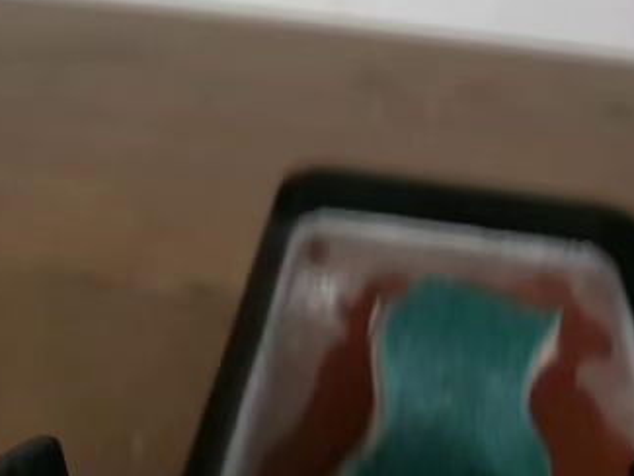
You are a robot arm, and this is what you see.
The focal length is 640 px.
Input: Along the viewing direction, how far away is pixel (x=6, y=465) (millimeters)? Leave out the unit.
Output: 82
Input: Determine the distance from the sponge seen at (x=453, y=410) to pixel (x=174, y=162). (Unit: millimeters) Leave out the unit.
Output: 250
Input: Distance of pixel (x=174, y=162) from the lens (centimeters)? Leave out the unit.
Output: 40.8
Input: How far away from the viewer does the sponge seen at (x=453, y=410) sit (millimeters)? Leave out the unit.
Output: 236
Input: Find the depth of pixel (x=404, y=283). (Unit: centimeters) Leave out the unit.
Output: 31.9
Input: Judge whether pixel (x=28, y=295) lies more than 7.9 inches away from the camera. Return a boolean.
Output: True
